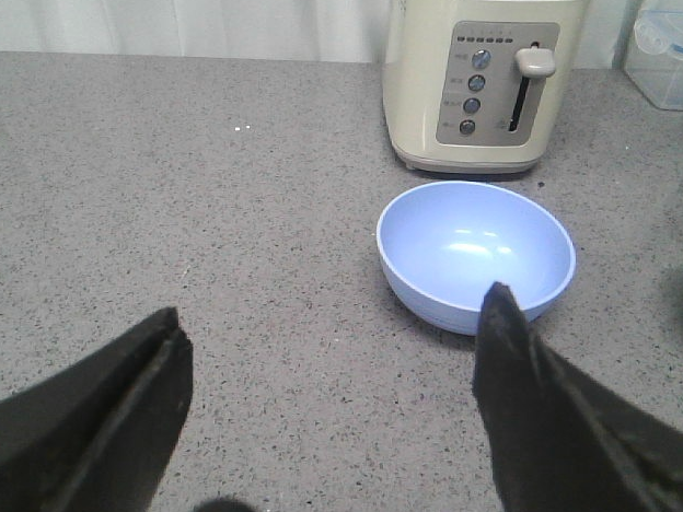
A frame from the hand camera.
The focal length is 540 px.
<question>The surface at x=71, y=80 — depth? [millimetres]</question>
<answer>About 657 mm</answer>
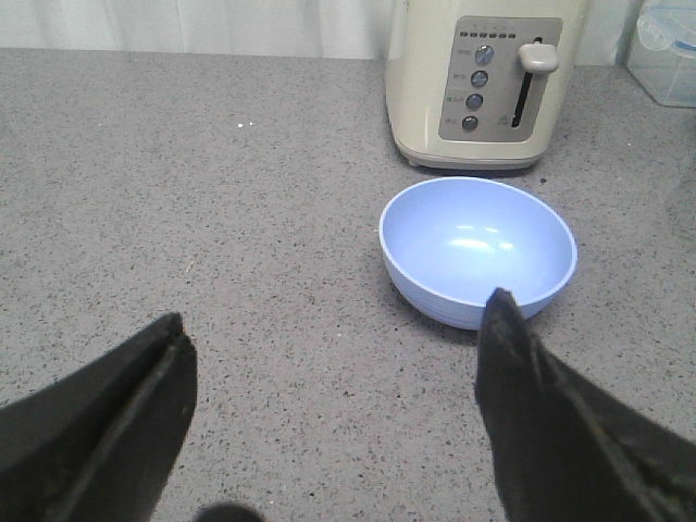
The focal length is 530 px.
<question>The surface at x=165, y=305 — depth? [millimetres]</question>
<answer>About 391 mm</answer>
